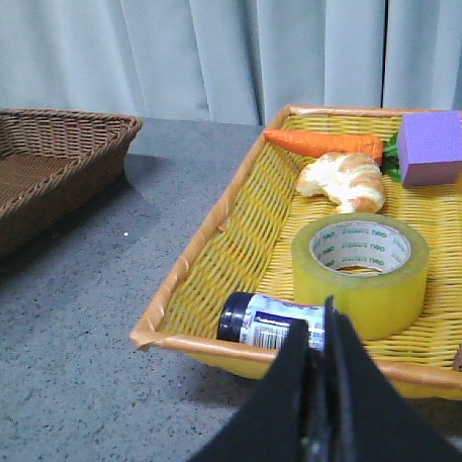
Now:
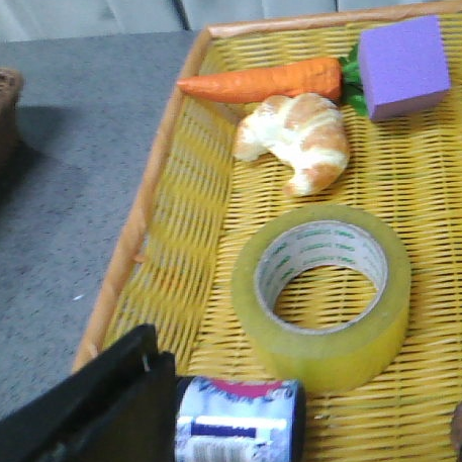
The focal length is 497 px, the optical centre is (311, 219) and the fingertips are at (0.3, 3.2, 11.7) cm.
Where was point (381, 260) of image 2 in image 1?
[406, 248]
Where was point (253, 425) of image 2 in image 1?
[303, 318]
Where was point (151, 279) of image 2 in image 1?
[227, 244]
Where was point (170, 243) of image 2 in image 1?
[242, 229]
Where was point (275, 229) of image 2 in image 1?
[327, 222]
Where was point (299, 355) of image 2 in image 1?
[341, 285]
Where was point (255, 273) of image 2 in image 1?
[310, 241]
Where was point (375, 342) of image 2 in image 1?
[399, 289]
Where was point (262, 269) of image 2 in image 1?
[315, 242]
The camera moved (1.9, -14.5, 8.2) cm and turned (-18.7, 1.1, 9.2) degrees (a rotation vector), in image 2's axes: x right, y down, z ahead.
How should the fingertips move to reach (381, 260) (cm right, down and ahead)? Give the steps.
Same point in image 1: (406, 248)
Lens distortion: small
With the camera's turn undone = (406, 248) rotated by (18.7, -1.1, -9.2) degrees = (390, 68)
Parallax in y = 68 - 260 = -192 px
Pixels from centre = 68 - 219 = -151 px
Depth = (focal length * move down - pixels from centre * move ahead) / parallax = (497 * (-14.5) - (-151) * 8.2) / (-192) = (-7206.5 - (-1238.2)) / (-192) = -5968.3 / (-192) = 31.1 cm
Right of the camera = (x - centre x) * depth / focal length = (381 - 311) * 31.1 / 497 = 4.4 cm
Down from the camera = (y - centre y) * depth / focal length = (260 - 219) * 31.1 / 497 = 2.6 cm
From the fingertips = (right, down, depth) - fingertips = (4.4, 2.6, 31.1) - (0.3, 3.2, 11.7) = (4.1, -0.6, 19.4) cm
Between the fingers? no
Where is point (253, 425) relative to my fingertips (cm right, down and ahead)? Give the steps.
Same point in image 1: (303, 318)
Lens distortion: small
With the camera's turn undone = (303, 318) rotated by (18.7, -1.1, -9.2) degrees = (296, 156)
Parallax in y = 156 - 425 = -269 px
Pixels from centre = 156 - 219 = -63 px
Depth = (focal length * move down - pixels from centre * move ahead) / parallax = (497 * (-14.5) - (-63) * 8.2) / (-269) = (-7206.5 - (-516.6)) / (-269) = -6689.9 / (-269) = 24.9 cm
Right of the camera = (x - centre x) * depth / focal length = (253 - 311) * 24.9 / 497 = -2.9 cm
Down from the camera = (y - centre y) * depth / focal length = (425 - 219) * 24.9 / 497 = 10.3 cm
From the fingertips = (right, down, depth) - fingertips = (-2.9, 10.3, 24.9) - (0.3, 3.2, 11.7) = (-3.2, 7.1, 13.2) cm
Between the fingers? no
